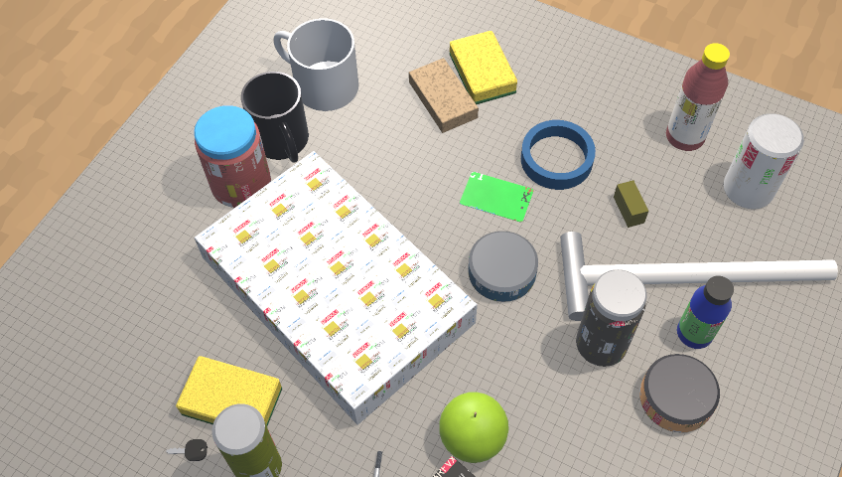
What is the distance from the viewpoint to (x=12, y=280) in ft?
3.93

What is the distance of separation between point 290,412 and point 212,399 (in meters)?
0.09

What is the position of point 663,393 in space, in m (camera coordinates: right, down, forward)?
(0.273, 0.174, 1.077)

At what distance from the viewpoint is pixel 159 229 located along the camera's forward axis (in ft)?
4.05

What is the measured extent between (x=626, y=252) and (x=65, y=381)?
699mm

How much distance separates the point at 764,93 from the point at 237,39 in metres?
0.75

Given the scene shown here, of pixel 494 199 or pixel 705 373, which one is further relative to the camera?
pixel 494 199

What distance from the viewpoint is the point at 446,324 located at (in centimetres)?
110.4

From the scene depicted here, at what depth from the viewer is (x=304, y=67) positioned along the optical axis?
1.25 meters

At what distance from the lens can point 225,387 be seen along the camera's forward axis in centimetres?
109.4

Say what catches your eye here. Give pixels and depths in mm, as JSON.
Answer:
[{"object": "bottle", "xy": [706, 313], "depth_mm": 1070}]

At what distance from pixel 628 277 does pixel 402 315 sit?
0.26m

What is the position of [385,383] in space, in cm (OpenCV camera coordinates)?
(-3.9, 16.1, 107.0)

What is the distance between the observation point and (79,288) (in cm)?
119.2

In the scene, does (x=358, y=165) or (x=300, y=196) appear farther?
(x=358, y=165)

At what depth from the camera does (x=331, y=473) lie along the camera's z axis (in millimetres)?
1071

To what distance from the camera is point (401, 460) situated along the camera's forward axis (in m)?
1.08

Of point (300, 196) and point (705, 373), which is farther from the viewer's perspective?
point (300, 196)
